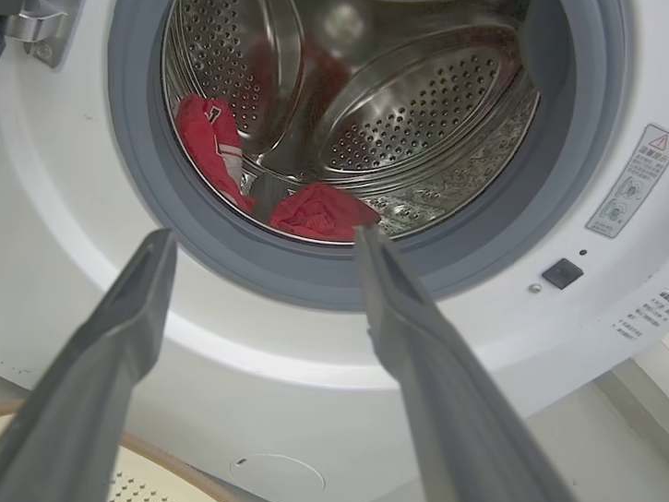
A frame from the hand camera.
Q1. Is the bunched garment at <322, 212> further away from the camera than pixel <108, 361>?
A) Yes
B) No
A1. A

Q2. For this photo, is the jersey at <209, 144> or pixel <29, 209> closer to the camera?
A) pixel <29, 209>
B) the jersey at <209, 144>
A2. A

Q3. please estimate depth for pixel <576, 97>
A) 58.5 cm
B) 29.5 cm
A3. B

Q4. In this image, which is closer: pixel <430, 328> or pixel <85, 180>?
A) pixel <430, 328>
B) pixel <85, 180>
A4. A

Q5. How far does pixel <139, 406> lie from the point of view of this shot?
A) 26.8 cm
B) 48.3 cm
A5. B

Q6. Find the distance between pixel <159, 167> and the camera.
A) 128.2 cm
B) 33.6 cm
C) 250.6 cm
D) 65.6 cm
A6. B

